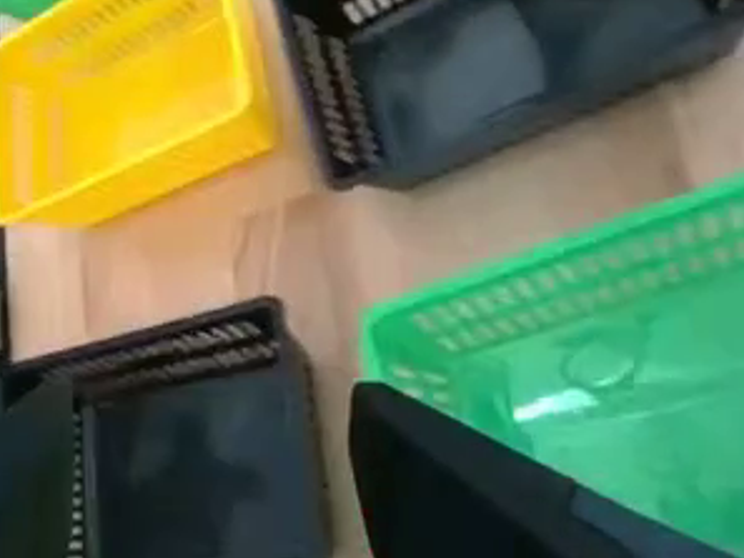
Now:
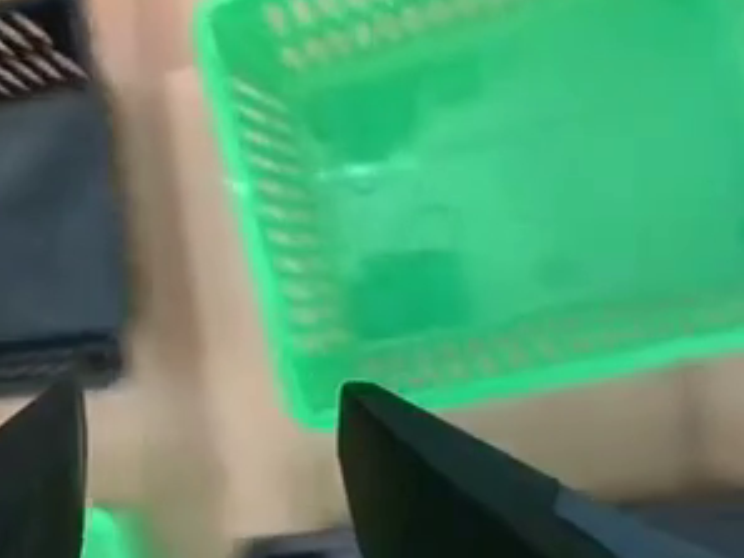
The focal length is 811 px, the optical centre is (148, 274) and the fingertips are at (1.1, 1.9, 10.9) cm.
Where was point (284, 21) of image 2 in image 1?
[432, 323]
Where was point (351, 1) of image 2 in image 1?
[488, 305]
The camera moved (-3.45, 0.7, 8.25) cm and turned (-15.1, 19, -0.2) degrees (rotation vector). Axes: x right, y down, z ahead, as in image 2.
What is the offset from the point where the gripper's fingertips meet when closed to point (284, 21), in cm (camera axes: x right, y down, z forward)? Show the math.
Match in image 1: (432, 323)
Lens distortion: small
Corrected for the turn = (432, 323) rotated by (15.1, -19, 0.2) degrees = (154, 109)
Shift in x = 154 - 284 = -130 px
Pixels from centre = 154 - 148 = 6 px
Depth = (focal length · move right - pixels from centre · move ahead) / shift = (811 · (-3.45) - 6 · 8.25) / (-130) = (-2797.95 - 49.5) / (-130) = -2847.45 / (-130) = 21.9 cm
Right of the camera = (x - centre x) · depth / focal length = (284 - 148) · 21.9 / 811 = 3.7 cm
Down from the camera = (y - centre y) · depth / focal length = (21 - 274) · 21.9 / 811 = -6.8 cm
Offset = (right, down, depth) - fingertips = (3.7, -6.8, 21.9) - (1.1, 1.9, 10.9) = (2.6, -8.7, 11.0) cm
Would the fingertips close on that exact spot? no
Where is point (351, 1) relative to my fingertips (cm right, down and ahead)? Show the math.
Match in image 1: (488, 305)
Lens distortion: small
Corrected for the turn = (488, 305) rotated by (15.1, -19, 0.2) degrees = (204, 93)
Shift in x = 204 - 351 = -147 px
Pixels from centre = 204 - 148 = 56 px
Depth = (focal length · move right - pixels from centre · move ahead) / shift = (811 · (-3.45) - 56 · 8.25) / (-147) = (-2797.95 - 462) / (-147) = -3259.95 / (-147) = 22.2 cm
Right of the camera = (x - centre x) · depth / focal length = (351 - 148) · 22.2 / 811 = 5.6 cm
Down from the camera = (y - centre y) · depth / focal length = (1 - 274) · 22.2 / 811 = -7.5 cm
Offset = (right, down, depth) - fingertips = (5.6, -7.5, 22.2) - (1.1, 1.9, 10.9) = (4.5, -9.4, 11.3) cm
Would the fingertips close on that exact spot? no
